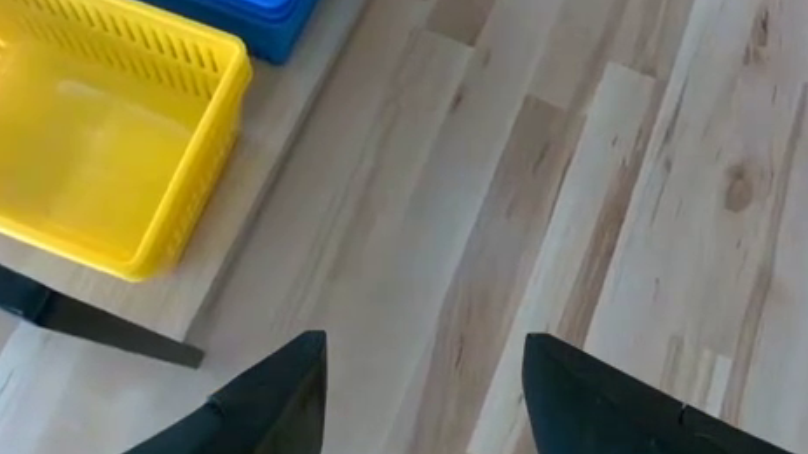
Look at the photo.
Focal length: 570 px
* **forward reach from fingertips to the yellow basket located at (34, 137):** 8 in.
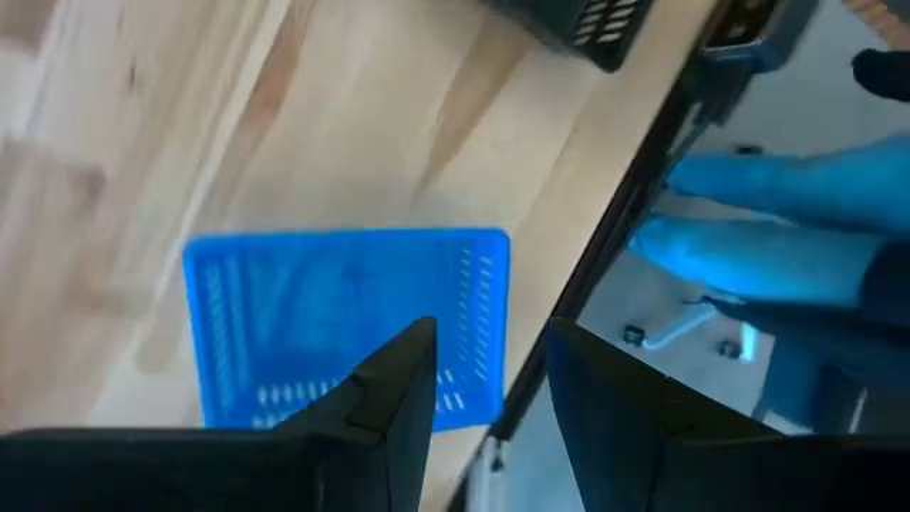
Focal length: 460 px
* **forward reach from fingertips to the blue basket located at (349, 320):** 6 in.
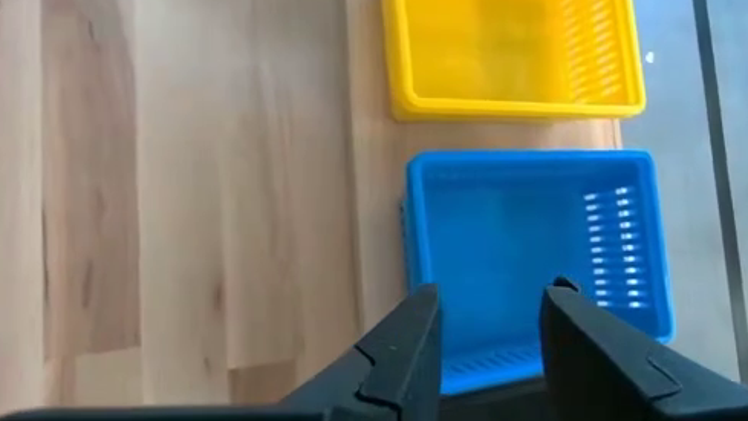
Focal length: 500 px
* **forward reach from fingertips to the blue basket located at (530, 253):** 9 in.
